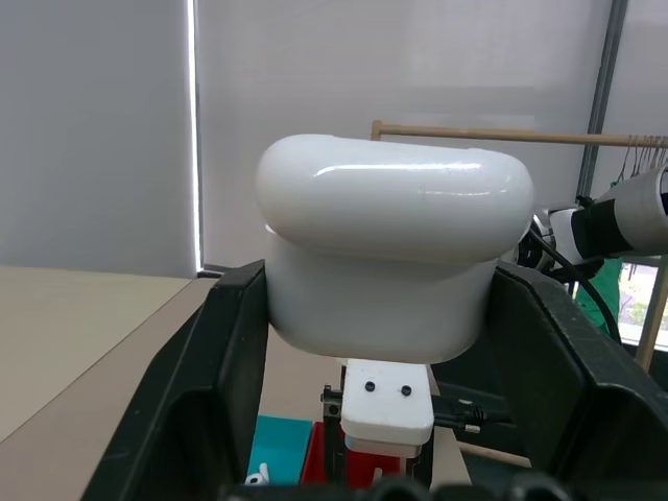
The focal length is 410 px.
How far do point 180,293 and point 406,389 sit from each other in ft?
1.917

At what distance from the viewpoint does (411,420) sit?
217 millimetres

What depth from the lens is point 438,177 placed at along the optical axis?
74mm

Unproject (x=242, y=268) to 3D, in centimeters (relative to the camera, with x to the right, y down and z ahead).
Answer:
(-2.2, 0.4, 9.5)

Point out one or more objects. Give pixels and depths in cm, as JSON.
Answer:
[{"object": "case", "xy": [396, 252], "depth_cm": 7.8}]

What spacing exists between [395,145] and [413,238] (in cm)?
1.9

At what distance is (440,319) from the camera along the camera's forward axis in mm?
88

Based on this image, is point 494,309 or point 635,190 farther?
point 635,190

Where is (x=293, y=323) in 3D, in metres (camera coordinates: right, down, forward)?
(-0.009, 0.016, 0.091)

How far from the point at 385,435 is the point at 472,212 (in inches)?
7.00

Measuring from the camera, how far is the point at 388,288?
0.087 metres

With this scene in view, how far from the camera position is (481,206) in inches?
2.87

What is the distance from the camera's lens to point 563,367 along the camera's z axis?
6.3 cm

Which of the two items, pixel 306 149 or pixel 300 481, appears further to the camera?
pixel 300 481

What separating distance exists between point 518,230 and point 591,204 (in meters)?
0.338

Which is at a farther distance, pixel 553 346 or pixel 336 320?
pixel 336 320

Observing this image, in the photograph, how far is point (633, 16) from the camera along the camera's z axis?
1.029m

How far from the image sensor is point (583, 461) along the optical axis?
63 mm
